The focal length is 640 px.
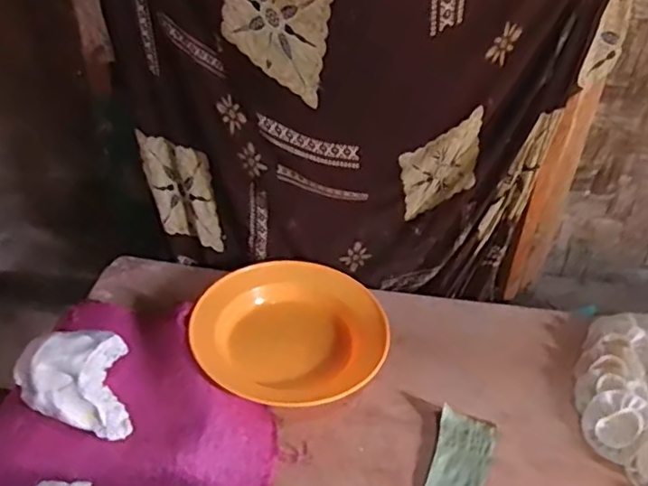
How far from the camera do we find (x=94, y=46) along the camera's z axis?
759 mm

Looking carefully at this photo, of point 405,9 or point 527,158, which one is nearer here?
point 405,9

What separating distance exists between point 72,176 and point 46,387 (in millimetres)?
443

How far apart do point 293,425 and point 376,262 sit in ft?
0.840

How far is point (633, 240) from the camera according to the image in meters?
0.953

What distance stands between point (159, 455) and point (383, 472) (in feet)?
0.718

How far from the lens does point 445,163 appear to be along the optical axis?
0.736 m

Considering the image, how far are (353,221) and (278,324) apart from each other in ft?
0.534

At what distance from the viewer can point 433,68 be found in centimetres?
66.9

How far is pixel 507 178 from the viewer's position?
729mm

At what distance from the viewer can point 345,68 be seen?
0.675 m

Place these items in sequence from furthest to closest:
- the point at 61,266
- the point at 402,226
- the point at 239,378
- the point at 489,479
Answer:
the point at 61,266
the point at 402,226
the point at 239,378
the point at 489,479

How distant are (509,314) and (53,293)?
72.8cm

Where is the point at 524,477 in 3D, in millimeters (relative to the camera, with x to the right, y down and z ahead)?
(198, 231, 630)

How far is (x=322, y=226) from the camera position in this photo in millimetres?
823

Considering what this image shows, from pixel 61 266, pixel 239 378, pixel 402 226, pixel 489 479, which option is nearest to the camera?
pixel 489 479

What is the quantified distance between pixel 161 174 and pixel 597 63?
0.506 metres

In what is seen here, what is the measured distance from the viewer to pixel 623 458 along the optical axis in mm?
647

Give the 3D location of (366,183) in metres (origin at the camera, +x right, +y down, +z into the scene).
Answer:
(0.051, -0.071, 0.771)

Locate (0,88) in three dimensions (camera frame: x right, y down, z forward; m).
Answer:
(-0.465, -0.223, 0.921)

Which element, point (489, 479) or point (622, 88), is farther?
point (622, 88)

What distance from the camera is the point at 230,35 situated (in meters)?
0.658

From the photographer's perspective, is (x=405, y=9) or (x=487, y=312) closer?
(x=405, y=9)
